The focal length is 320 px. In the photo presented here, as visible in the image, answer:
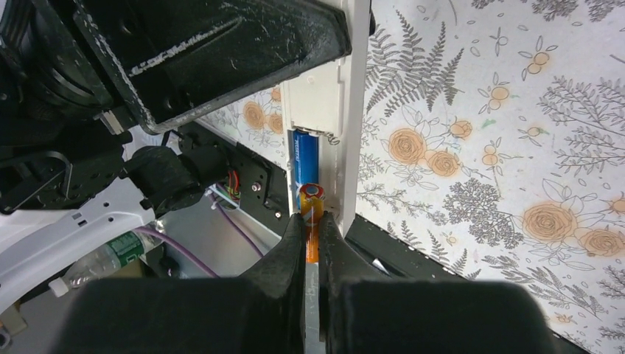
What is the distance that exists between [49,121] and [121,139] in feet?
0.16

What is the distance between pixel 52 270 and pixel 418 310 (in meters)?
0.45

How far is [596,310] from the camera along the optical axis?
0.30 metres

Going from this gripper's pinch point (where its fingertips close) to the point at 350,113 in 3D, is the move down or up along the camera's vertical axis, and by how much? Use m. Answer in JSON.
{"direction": "up", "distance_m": 0.043}

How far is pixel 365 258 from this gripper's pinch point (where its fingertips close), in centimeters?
30.2

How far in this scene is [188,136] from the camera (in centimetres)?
53.3

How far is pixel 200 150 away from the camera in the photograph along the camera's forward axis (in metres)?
0.48

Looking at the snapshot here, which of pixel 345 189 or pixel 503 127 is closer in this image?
pixel 345 189

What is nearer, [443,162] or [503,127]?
[503,127]

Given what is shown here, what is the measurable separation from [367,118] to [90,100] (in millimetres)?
254

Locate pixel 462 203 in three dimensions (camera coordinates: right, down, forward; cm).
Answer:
(15.2, 2.4, 32.9)

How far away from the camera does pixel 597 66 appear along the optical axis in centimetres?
23.0

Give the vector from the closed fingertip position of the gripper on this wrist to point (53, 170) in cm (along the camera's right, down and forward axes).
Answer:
(-17.3, -2.5, 5.9)

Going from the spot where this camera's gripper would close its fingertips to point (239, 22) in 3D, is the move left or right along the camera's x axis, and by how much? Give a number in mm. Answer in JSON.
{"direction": "left", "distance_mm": 24}

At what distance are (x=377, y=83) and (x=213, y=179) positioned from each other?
0.933ft

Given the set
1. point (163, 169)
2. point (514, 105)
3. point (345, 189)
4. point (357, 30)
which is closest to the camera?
point (357, 30)

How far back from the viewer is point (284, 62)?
0.11 m

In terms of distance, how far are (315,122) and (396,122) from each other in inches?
8.91

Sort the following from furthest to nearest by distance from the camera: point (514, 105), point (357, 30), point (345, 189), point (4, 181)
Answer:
1. point (514, 105)
2. point (4, 181)
3. point (345, 189)
4. point (357, 30)

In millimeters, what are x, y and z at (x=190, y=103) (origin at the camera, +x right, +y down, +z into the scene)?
(-51, -32, 130)

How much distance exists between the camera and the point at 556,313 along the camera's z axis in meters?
0.32

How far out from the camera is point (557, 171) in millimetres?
270

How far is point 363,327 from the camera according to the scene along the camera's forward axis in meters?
0.03

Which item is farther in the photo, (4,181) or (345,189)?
(4,181)

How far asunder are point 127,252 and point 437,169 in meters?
0.66

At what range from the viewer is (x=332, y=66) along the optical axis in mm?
109

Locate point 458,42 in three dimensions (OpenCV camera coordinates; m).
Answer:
(0.122, -0.119, 0.272)
